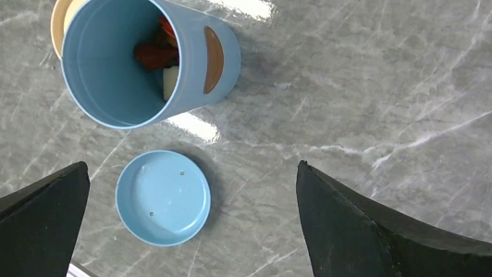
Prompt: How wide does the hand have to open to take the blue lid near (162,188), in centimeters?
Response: Around 11 centimeters.

